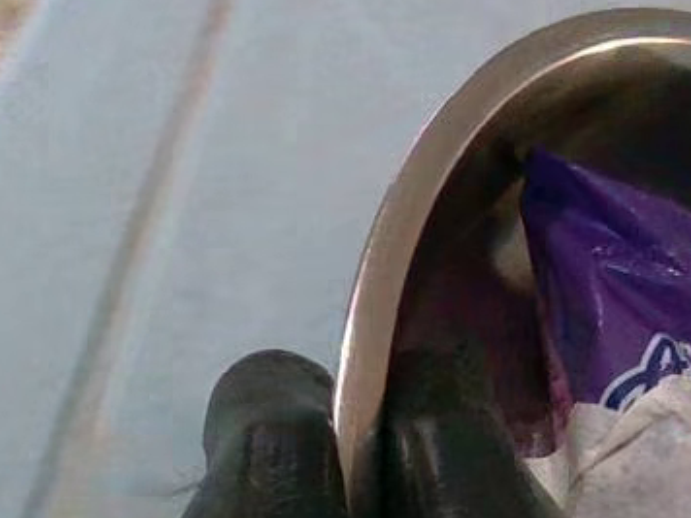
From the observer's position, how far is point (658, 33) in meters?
0.133

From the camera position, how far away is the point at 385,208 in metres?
0.095

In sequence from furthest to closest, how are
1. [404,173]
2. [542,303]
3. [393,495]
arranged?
[542,303], [404,173], [393,495]

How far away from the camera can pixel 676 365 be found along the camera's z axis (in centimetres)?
11.1

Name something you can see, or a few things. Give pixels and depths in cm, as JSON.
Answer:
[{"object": "metal bowl", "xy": [453, 167], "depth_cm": 10.3}]

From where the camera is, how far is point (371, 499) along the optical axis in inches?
2.96

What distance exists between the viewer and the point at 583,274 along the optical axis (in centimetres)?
12.0

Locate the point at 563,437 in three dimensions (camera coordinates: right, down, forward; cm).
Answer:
(3.1, 2.5, 11.1)

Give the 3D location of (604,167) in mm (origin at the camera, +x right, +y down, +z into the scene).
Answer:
(44, -15, 138)

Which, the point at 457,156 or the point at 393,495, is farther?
the point at 457,156

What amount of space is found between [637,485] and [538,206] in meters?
0.047

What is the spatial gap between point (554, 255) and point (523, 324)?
0.012 metres

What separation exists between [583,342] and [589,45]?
0.046m

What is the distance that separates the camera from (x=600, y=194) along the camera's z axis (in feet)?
0.405

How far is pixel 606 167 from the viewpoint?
13.8cm

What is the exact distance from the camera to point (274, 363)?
0.295 feet
